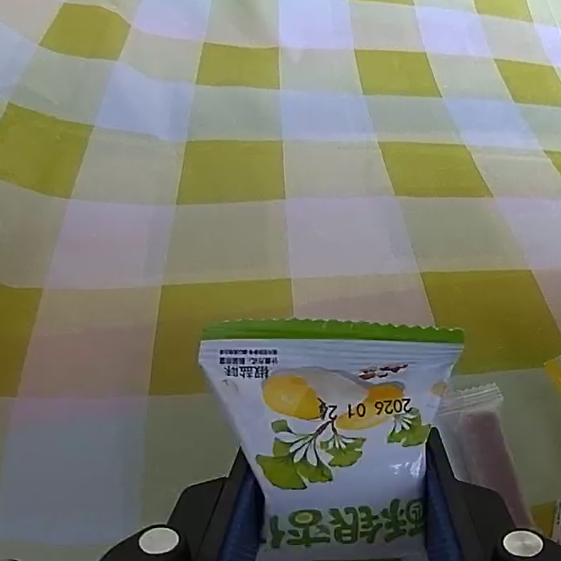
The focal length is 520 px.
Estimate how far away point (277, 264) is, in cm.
23.0
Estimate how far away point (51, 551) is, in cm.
14.0
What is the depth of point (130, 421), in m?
0.175
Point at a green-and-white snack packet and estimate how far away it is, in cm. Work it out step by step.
Location: (333, 408)
Edges: (315, 556), (333, 321)
Size in pixels = sqrt((333 - 315)**2 + (556 - 321)**2) = 236 px
True size ~ 5.1 cm
Distance from the camera = focal length * true size / size in pixels = 520 * 5.1 / 236 = 11.2 cm
